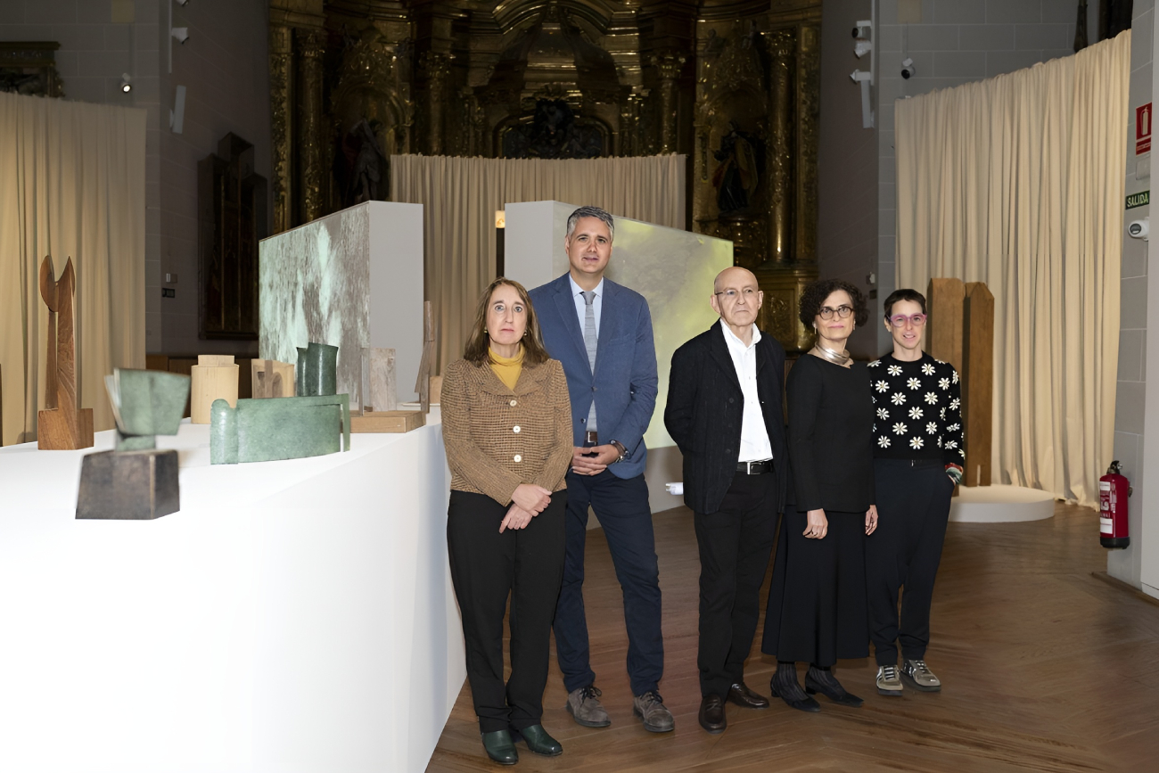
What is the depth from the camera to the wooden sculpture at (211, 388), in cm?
288.5
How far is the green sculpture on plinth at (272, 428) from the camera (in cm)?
196.0
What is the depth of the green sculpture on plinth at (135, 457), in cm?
125.3
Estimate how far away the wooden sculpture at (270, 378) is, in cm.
291.8
